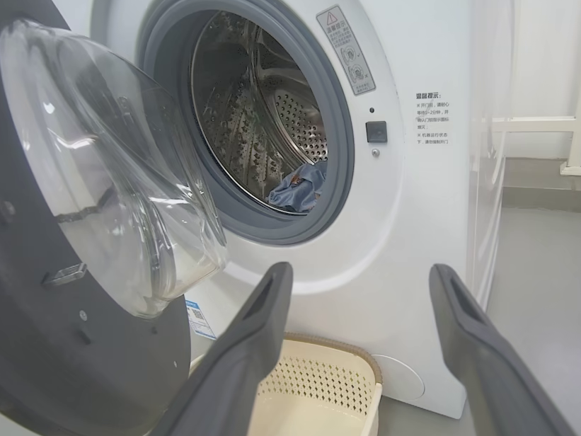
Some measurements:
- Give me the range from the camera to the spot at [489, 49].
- 0.300 meters
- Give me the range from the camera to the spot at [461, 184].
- 0.302 meters
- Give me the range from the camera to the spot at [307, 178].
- 0.583 meters
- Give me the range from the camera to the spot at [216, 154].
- 0.611 meters
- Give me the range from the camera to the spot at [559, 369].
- 0.508 meters
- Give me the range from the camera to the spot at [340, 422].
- 0.539 meters
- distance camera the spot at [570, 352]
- 0.526 meters
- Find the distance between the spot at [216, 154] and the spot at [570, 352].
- 0.702 meters
